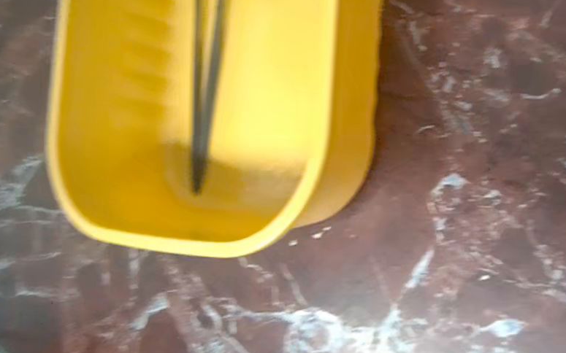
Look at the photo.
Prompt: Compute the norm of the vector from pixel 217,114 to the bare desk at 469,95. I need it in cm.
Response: 15.0 centimeters.

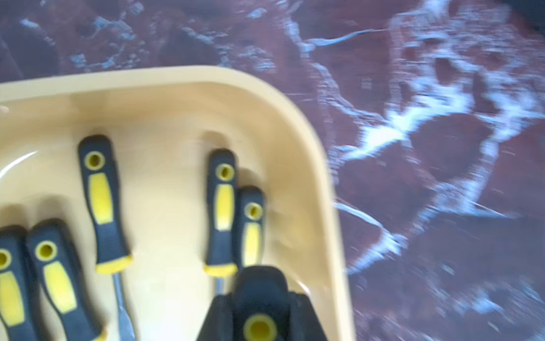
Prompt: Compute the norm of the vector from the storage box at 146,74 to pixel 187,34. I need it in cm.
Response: 7.7 centimeters.

